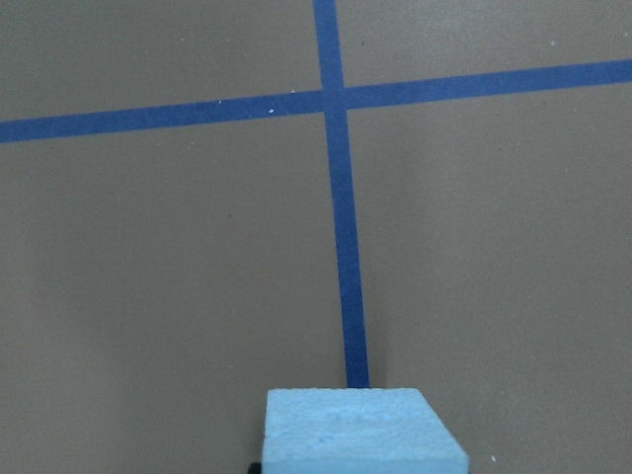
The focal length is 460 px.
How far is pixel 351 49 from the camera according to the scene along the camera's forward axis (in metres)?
0.207

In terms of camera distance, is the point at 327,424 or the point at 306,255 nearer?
the point at 327,424

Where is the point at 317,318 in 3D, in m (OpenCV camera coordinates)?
(0.001, 0.038, 0.207)

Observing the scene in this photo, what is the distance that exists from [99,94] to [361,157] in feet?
0.412

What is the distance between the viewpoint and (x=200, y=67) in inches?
8.27

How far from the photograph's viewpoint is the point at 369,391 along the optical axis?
0.541 ft

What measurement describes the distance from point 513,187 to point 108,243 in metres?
0.187

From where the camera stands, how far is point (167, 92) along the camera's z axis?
211mm

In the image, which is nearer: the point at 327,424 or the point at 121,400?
the point at 327,424

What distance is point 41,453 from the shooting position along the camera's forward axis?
0.212 metres

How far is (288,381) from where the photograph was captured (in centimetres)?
20.8

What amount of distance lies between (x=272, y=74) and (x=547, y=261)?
150 mm

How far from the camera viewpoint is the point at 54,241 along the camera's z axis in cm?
21.2

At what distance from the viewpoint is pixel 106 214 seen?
211mm

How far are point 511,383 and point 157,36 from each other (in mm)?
226

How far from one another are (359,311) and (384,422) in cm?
7.0

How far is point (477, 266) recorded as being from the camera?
20.4 cm

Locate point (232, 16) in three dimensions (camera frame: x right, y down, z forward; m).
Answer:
(-0.039, -0.101, 0.210)

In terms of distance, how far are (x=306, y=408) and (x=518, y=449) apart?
11.4 cm

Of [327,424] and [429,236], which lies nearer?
[327,424]

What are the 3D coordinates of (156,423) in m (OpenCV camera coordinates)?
(-0.074, 0.087, 0.210)
